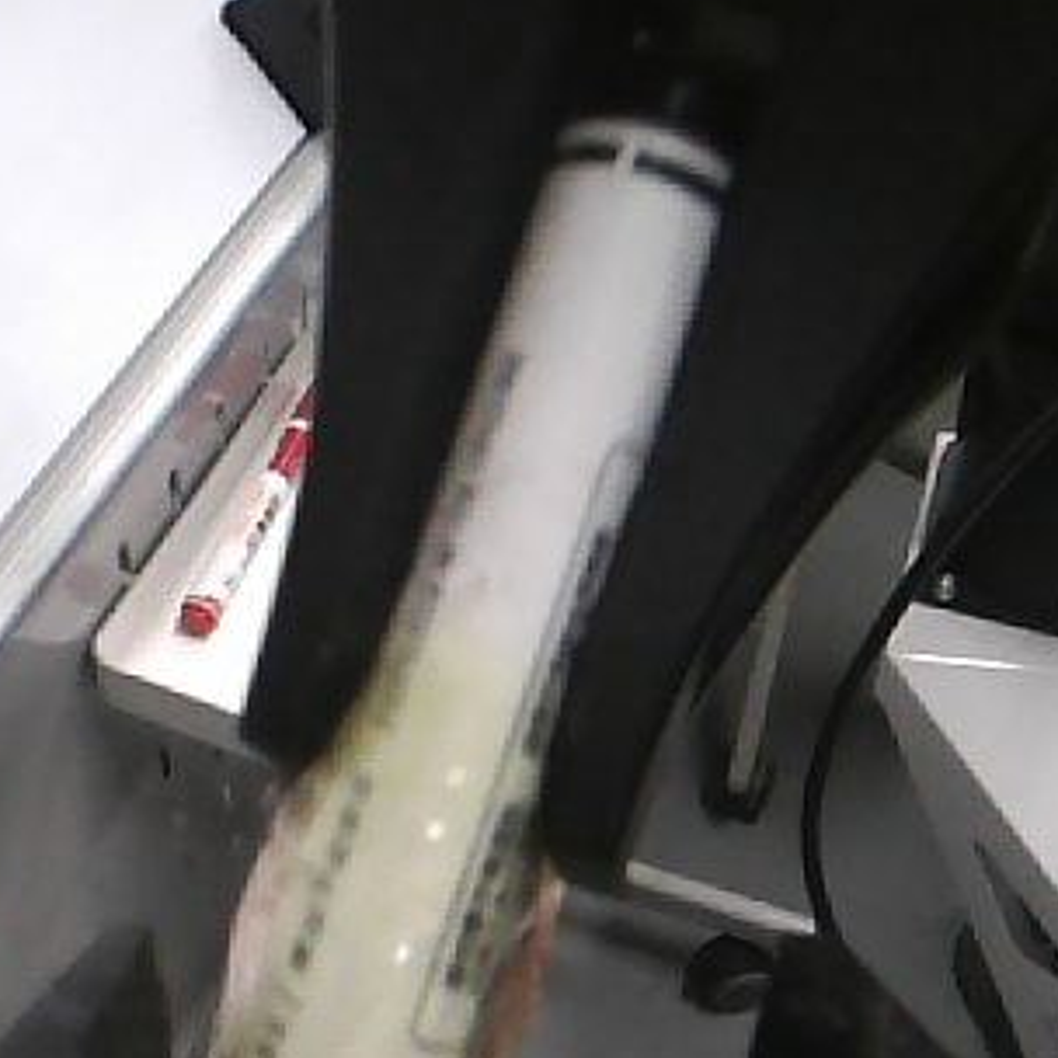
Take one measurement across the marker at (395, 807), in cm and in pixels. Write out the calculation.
Real span: about 1.7 cm
Edge pixels: (306, 771), (545, 867)
Span in the image = sqrt((545 - 306)^2 + (867 - 771)^2) = 258 px
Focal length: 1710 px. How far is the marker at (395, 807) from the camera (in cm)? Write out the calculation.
Distance = focal length * real span / span in the image = 1710 * 1.7 / 258 = 11.3 cm
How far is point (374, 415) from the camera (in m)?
0.113
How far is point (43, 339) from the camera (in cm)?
48.0
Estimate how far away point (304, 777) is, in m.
0.112
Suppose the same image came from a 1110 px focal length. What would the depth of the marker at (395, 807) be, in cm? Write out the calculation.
Distance = focal length * real span / span in the image = 1110 * 1.7 / 258 = 7.3 cm
